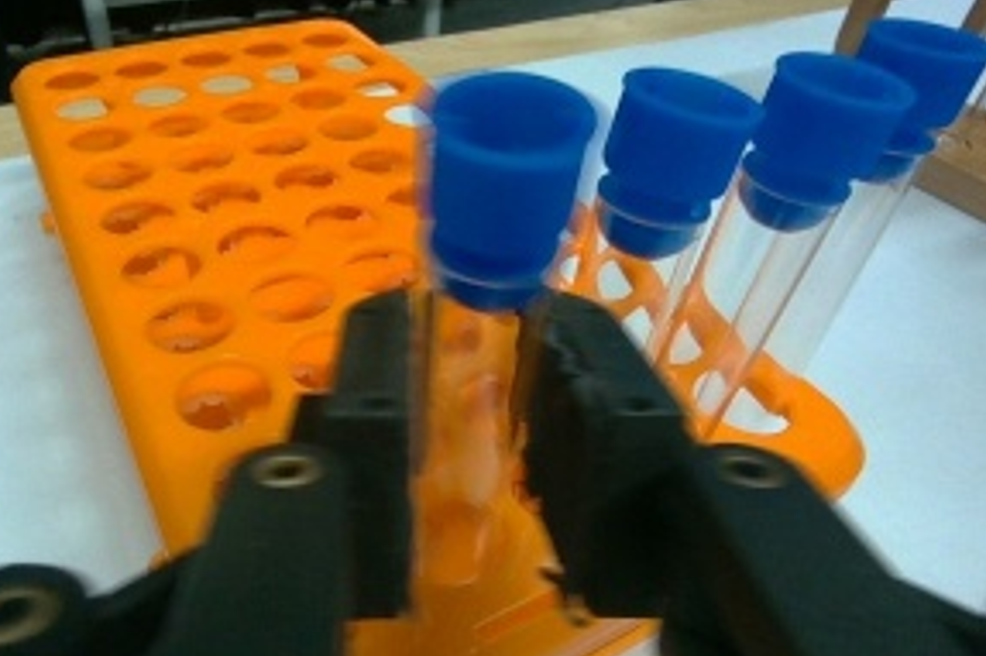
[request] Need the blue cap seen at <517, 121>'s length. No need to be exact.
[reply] 2 cm
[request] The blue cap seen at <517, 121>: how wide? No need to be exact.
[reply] 1 cm
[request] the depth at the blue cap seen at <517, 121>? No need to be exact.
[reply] 6 cm
